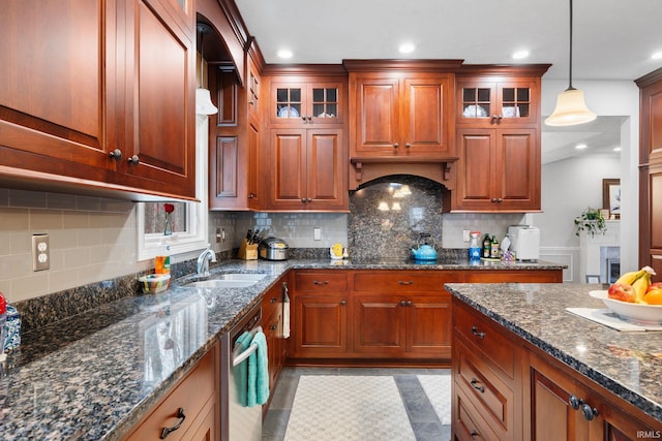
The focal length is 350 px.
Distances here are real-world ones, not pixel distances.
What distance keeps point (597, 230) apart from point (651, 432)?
7.61 m

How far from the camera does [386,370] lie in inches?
119

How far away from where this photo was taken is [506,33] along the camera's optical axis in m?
2.70

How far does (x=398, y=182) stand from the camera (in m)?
3.64

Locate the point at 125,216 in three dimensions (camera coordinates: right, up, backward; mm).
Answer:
(-1000, 20, -1698)

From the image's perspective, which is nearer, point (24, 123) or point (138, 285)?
point (24, 123)

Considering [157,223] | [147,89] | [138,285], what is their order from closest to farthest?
[147,89] → [138,285] → [157,223]

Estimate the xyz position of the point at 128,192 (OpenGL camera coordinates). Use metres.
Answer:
(-0.66, 0.09, -1.14)

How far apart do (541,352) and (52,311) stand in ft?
5.40

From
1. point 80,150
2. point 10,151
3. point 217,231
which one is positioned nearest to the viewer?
point 10,151

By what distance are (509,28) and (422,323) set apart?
2.44m

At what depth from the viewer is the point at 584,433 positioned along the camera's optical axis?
0.90 meters

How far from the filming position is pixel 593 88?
3.56 m

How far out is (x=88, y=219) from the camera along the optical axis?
144cm

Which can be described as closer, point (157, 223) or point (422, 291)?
point (157, 223)

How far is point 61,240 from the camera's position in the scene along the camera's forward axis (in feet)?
4.25

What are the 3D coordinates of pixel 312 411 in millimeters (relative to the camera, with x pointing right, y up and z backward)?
(-121, -1275, -2324)

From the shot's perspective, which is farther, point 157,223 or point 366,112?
point 366,112

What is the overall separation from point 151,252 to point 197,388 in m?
1.09

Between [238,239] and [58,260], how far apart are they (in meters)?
2.28

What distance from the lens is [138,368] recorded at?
2.74 feet

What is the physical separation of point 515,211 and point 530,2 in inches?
68.0

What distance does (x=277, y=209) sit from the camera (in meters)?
3.32
